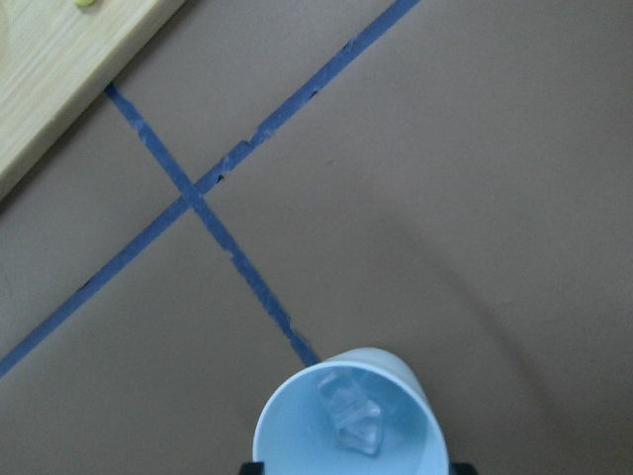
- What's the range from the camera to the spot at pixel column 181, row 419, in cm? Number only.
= 28.5
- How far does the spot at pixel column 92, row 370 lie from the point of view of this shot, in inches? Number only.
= 11.9
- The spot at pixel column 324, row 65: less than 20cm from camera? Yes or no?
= No.
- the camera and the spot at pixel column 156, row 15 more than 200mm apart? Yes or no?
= Yes.
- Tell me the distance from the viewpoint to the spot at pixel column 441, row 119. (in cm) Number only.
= 25.4
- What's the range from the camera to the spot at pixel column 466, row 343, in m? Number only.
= 0.247
